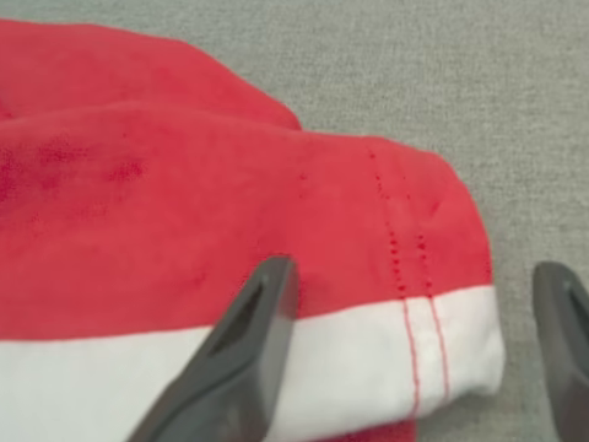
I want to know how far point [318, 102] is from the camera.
about 0.186 meters
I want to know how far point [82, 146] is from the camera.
about 0.126 meters
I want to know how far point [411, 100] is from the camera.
about 0.177 meters
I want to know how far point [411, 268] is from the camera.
about 0.108 meters
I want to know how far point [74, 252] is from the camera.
about 0.115 meters
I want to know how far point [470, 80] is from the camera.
about 0.178 meters
